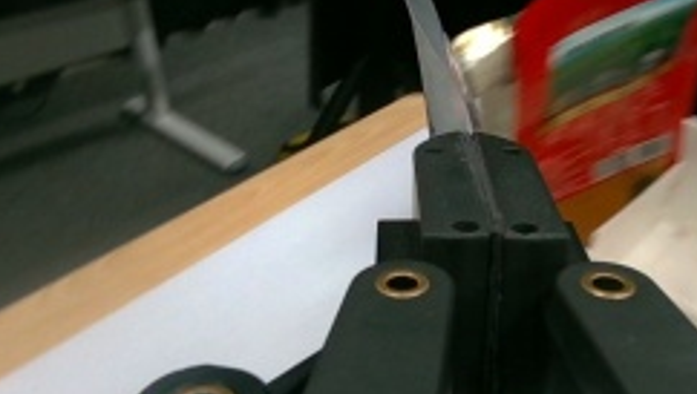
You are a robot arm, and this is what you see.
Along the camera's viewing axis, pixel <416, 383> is 6.0 centimetres out.
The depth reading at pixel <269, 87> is 214.7 centimetres.
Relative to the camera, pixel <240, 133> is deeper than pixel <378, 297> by 182.0 centimetres.
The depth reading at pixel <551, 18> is 30.2 centimetres.
